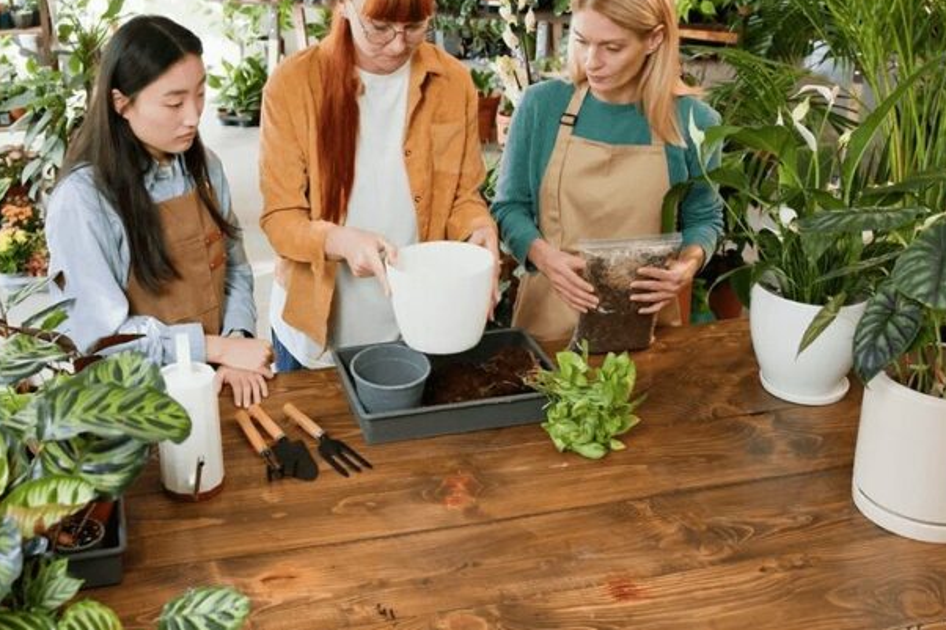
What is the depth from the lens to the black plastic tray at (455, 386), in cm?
160.2
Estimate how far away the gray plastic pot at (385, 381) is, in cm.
168.8
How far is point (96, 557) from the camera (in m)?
1.238
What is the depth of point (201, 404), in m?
1.405
